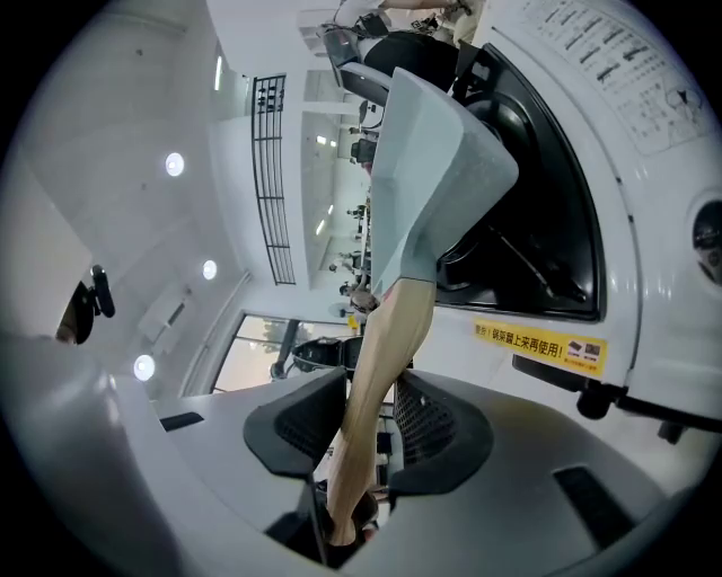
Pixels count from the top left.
Q1. which of pixel (x=363, y=147) and pixel (x=273, y=267) does the camera see from farther away
A1. pixel (x=273, y=267)

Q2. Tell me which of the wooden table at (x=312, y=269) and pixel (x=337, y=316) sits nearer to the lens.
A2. Not in view.

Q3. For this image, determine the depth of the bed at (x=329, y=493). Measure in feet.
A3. Bed not found.

